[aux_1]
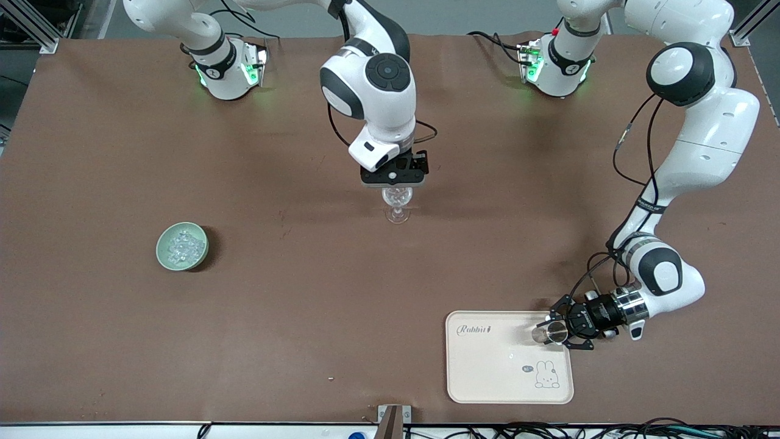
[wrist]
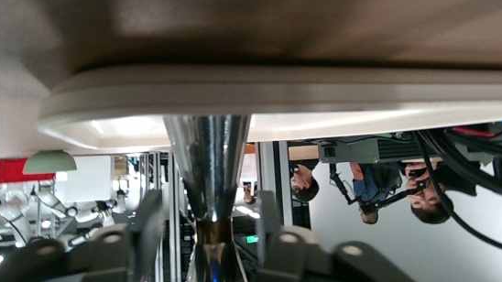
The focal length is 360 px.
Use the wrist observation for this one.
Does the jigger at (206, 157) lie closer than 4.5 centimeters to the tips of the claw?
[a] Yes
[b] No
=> b
